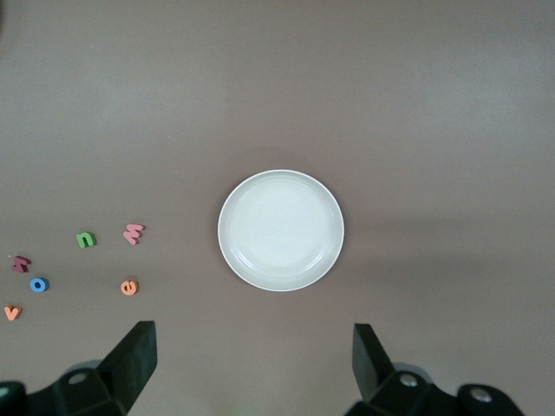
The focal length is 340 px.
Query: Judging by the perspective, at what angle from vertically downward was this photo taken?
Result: 10°.
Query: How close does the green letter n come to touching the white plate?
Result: 0.206 m.
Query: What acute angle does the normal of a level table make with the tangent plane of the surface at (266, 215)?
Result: 88°.
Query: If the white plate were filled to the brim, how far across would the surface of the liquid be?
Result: 0.186 m.
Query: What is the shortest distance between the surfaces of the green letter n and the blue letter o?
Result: 0.091 m.
